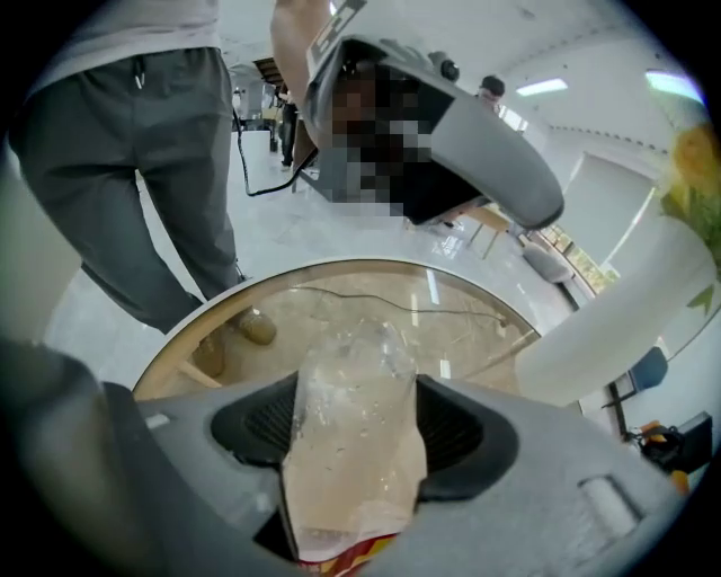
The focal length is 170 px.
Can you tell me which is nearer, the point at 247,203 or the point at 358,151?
the point at 358,151

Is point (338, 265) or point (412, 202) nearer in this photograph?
point (412, 202)

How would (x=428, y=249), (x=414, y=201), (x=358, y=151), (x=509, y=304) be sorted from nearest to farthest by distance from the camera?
(x=358, y=151) → (x=414, y=201) → (x=509, y=304) → (x=428, y=249)

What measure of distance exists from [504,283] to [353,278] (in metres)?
1.895

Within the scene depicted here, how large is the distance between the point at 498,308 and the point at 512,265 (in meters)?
2.352

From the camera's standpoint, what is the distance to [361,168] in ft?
0.346

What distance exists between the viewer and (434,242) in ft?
4.918

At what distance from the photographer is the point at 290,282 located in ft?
0.635

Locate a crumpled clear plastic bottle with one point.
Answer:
(352, 434)

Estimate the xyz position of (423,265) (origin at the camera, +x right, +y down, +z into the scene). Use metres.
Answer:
(0.097, -0.038, 0.260)

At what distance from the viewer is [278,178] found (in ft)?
5.436

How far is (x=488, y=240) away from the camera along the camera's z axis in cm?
205.5

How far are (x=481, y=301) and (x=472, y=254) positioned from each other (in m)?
1.700

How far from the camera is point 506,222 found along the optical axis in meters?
1.298

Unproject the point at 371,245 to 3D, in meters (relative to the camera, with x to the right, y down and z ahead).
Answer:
(0.066, -0.319, 1.198)

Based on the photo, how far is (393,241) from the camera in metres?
1.310

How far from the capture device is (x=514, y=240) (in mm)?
2647

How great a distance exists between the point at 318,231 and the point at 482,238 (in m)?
2.212
